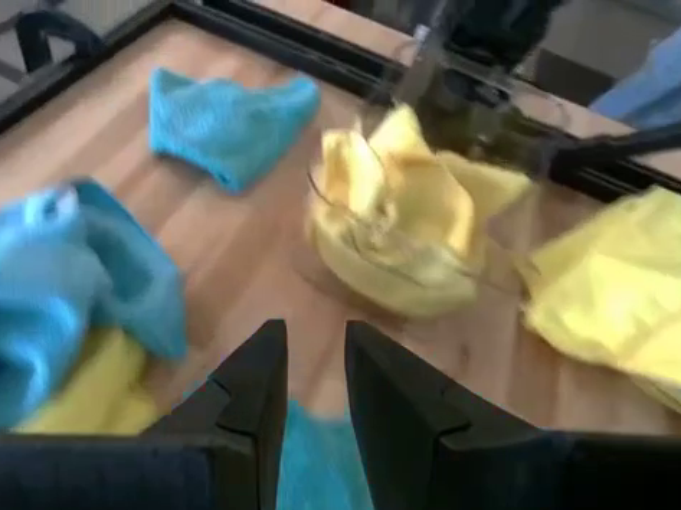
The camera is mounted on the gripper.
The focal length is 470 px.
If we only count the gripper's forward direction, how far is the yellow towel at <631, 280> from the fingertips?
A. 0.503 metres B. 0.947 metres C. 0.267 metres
C
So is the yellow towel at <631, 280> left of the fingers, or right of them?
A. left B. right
B
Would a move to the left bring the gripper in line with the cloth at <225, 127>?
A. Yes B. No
A
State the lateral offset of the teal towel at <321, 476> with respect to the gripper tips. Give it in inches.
Right: 0.6 inches.
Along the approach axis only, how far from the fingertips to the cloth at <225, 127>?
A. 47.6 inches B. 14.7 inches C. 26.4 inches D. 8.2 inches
B
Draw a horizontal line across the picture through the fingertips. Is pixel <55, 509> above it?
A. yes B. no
B
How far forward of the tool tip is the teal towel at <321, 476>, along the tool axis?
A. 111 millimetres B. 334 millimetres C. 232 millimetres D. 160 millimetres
A
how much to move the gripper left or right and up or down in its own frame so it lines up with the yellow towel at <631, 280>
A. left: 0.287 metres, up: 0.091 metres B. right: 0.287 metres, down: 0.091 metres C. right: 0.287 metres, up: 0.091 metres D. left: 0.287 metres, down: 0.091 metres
B
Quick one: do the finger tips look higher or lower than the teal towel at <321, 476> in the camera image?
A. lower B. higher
B
